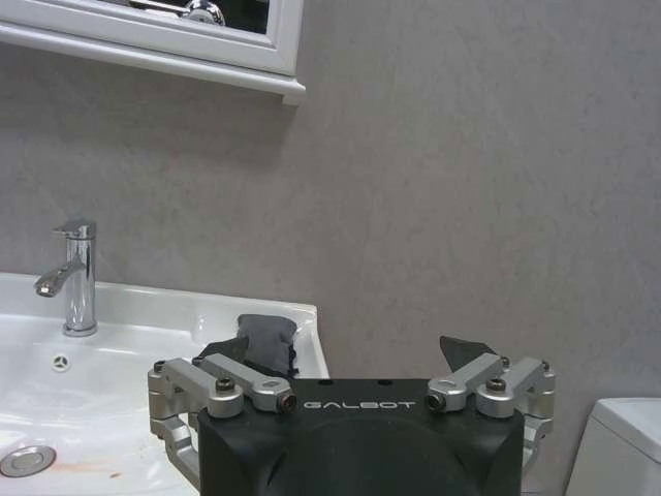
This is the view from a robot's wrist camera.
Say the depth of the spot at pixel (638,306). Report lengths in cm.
about 88.6 centimeters
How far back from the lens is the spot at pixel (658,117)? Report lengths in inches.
about 31.8 inches
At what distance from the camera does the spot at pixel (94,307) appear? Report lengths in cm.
about 67.7 centimeters
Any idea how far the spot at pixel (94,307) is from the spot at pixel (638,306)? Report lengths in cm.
about 110.6 centimeters
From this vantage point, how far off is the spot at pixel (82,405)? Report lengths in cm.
about 61.8 centimeters
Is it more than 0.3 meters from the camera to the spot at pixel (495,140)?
yes
